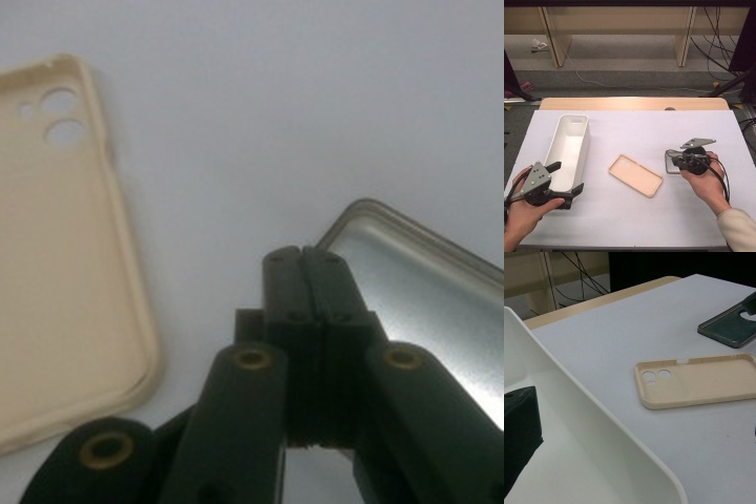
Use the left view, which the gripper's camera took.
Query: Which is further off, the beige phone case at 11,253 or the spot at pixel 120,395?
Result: beige phone case at 11,253
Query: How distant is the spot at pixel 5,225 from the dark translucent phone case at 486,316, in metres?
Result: 0.185
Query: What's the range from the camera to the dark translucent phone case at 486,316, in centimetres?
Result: 15.6
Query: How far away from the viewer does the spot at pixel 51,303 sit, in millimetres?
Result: 166
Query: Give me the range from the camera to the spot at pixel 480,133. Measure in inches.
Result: 7.6
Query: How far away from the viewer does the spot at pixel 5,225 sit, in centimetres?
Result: 18.3
